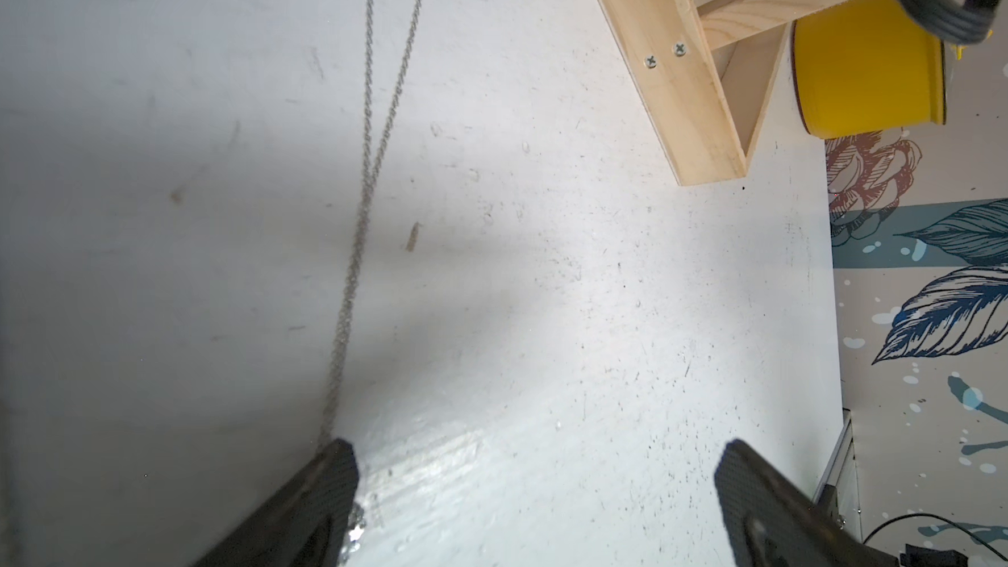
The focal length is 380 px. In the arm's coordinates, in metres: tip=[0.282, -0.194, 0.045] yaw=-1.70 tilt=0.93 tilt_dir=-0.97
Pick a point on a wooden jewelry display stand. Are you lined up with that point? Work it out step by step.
Wooden jewelry display stand: pixel (682, 102)
Where the gripper would land if lowered straight down: (455, 421)
Error right in the picture: about 0.114 m
Error up in the picture: about 0.125 m
Picture right, in the arm's axes = (cos(yaw), sin(yaw)) = (cos(-1.70), sin(-1.70)) = (-0.129, -0.992)
Picture up, in the arm's axes = (-sin(yaw), cos(yaw)) = (0.992, -0.129)
Move = error right * picture right + error up * picture up = 0.114 * (-0.129, -0.992) + 0.125 * (0.992, -0.129) = (0.109, -0.129) m
New position = tip + move = (0.282, -0.194) + (0.109, -0.129) = (0.391, -0.323) m
Length of the move = sqrt(0.109^2 + (-0.129)^2) = 0.169 m
Lined up (within 0.02 m)? 0.169 >= 0.02, so no
